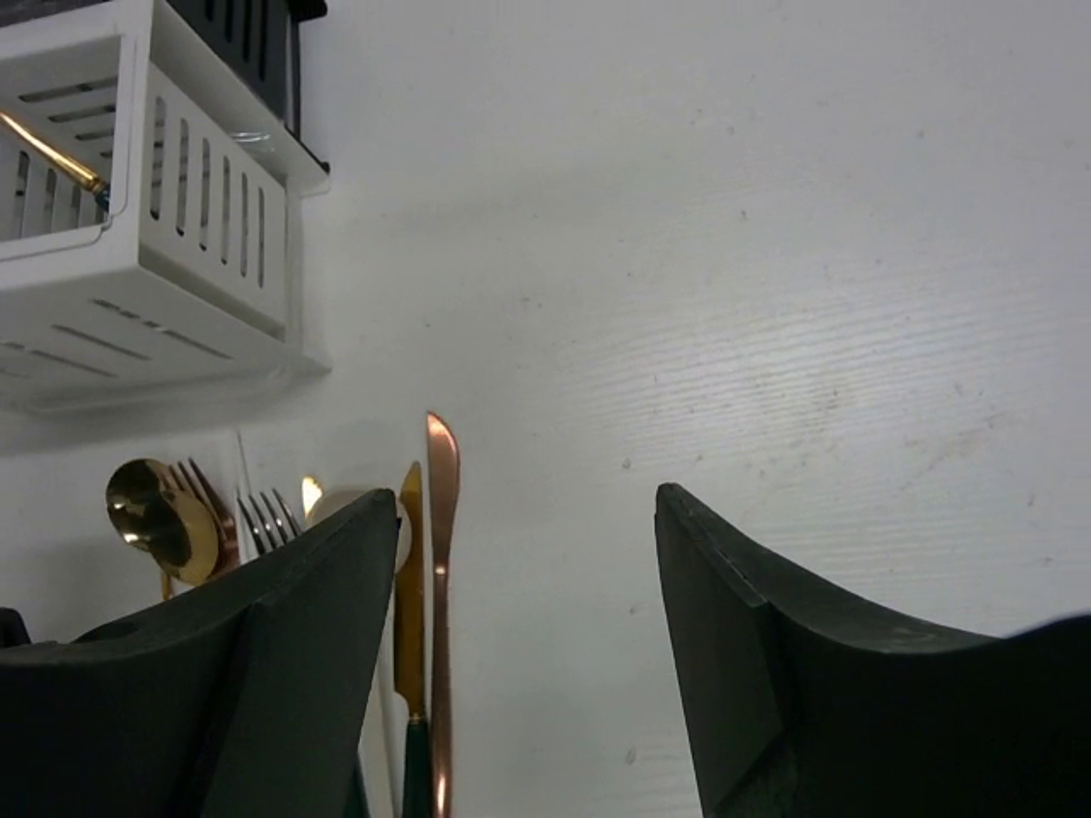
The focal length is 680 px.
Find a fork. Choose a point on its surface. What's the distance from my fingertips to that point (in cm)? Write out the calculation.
Where the fingertips would meet: pixel (525, 501), depth ≈ 14.9 cm
Fork: pixel (275, 529), depth ≈ 33.0 cm
Ahead = object depth - fingertip depth = 33.0 - 14.9 = 18.1 cm
Right of the fingertips ≈ -12.9 cm
Down from the fingertips ≈ 3.7 cm
Distance = √(ahead² + right² + down²) = √(18.1² + (-12.9)² + 3.7²) = 22.5 cm
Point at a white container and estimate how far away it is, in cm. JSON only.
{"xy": [161, 290], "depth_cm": 23.3}
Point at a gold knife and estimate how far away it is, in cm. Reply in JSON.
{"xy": [411, 578], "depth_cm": 31.2}
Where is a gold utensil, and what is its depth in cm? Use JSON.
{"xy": [440, 442], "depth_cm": 32.2}
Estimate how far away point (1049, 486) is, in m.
0.272
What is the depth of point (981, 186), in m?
0.298
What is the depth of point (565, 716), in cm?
29.0
